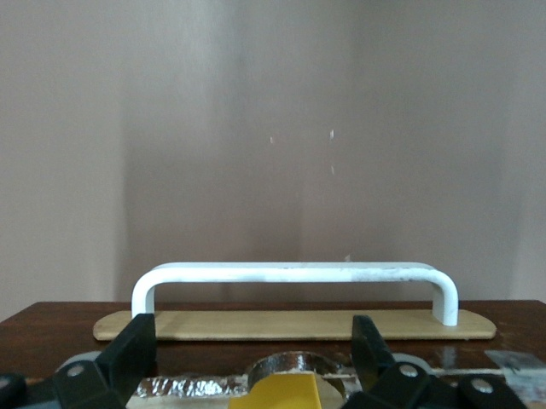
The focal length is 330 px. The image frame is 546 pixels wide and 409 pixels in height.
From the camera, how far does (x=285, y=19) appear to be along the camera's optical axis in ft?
0.936

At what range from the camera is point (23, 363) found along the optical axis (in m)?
0.164

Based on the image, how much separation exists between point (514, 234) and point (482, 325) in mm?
182

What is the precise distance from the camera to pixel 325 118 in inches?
11.81

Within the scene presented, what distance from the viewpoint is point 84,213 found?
1.026 ft

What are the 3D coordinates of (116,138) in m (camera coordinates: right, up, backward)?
(-0.146, 0.064, -0.301)

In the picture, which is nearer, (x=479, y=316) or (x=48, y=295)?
(x=479, y=316)

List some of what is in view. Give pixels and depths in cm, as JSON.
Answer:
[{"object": "white handle", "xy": [294, 272], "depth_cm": 18.9}, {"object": "yellow block", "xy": [281, 392], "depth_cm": 14.3}]

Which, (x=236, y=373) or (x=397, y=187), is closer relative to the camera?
(x=236, y=373)

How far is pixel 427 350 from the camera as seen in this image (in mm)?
168

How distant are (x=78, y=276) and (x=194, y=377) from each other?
0.235 meters

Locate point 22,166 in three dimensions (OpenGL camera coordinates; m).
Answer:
(-0.235, 0.039, -0.304)

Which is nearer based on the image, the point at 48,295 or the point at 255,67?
the point at 255,67

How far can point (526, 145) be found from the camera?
0.304m

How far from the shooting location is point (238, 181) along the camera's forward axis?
1.014 ft

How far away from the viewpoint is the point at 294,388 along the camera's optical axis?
0.145 m

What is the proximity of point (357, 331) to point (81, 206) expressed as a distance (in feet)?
0.927

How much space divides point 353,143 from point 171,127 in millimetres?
167
